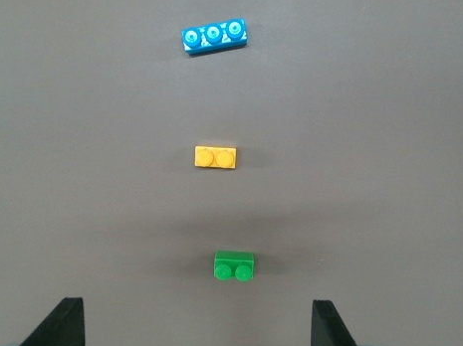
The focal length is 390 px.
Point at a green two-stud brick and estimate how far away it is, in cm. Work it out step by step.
Position in the image: (234, 264)
Endpoints: (214, 265), (254, 267)
Span in pixels = sqrt((254 - 214)^2 + (267 - 265)^2) = 40 px
Actual span ≈ 6.4 cm
Distance from the camera = focal length * actual span / span in pixels = 390 * 6.4 / 40 = 62.4 cm
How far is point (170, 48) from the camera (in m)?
0.609
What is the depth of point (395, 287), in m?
0.653
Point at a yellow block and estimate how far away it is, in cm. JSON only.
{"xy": [216, 157], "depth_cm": 59.5}
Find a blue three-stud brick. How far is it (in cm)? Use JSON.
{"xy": [213, 36], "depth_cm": 56.6}
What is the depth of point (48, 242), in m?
0.664
